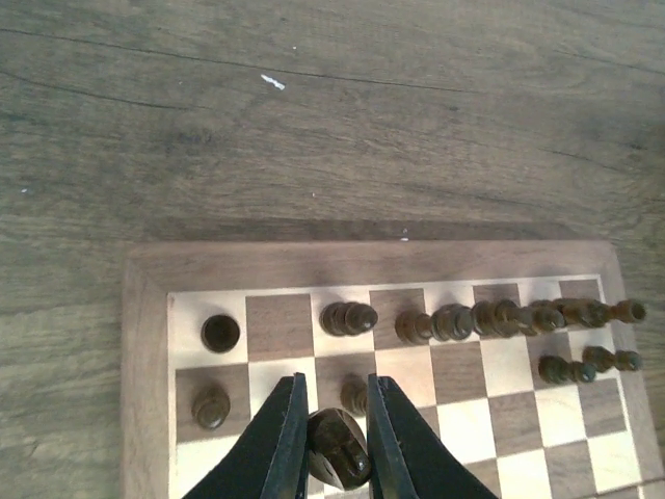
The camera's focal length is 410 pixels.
From the lens, the spot at (363, 251) is about 209 mm away.
Of the spot at (501, 484) and the spot at (42, 435), the camera is closer to the spot at (42, 435).
The estimated distance from the spot at (42, 435) to the spot at (363, 251) is 166 mm.
The camera sees the spot at (485, 160) at a depth of 276 mm.
The depth of the spot at (508, 130) is 288 mm.
